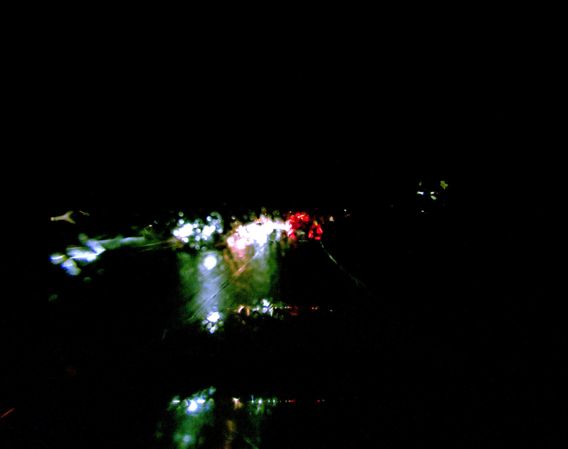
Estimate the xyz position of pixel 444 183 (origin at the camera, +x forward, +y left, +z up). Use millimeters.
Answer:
(11205, -8278, 2082)

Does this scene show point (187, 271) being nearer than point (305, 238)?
Yes

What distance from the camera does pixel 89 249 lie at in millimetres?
5762

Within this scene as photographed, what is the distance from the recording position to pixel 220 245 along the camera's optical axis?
49.8ft

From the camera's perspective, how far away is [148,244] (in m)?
12.0

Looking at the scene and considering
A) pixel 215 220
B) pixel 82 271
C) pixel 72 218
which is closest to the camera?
pixel 82 271

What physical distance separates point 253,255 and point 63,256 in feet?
21.0

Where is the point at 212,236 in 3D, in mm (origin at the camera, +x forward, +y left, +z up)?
(14347, 5133, -870)

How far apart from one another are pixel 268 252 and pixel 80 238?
7292 millimetres

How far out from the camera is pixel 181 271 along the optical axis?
21.9 ft

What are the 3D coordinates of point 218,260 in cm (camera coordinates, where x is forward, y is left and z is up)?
(896, 293, -156)

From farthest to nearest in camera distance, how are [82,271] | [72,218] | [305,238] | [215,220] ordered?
1. [72,218]
2. [215,220]
3. [305,238]
4. [82,271]

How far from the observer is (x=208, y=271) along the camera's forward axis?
6936 mm

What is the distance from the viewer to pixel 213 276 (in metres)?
6.28

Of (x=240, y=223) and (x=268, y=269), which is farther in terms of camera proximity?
(x=240, y=223)

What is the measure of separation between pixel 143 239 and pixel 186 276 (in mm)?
7430

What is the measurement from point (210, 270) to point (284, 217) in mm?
7628

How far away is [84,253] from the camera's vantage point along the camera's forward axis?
5.56 m

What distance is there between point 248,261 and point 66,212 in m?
65.6

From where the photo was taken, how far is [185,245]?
45.4 ft

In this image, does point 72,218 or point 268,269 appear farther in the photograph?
point 72,218

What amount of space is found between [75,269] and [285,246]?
32.8 ft

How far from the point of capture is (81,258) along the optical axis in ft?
18.1
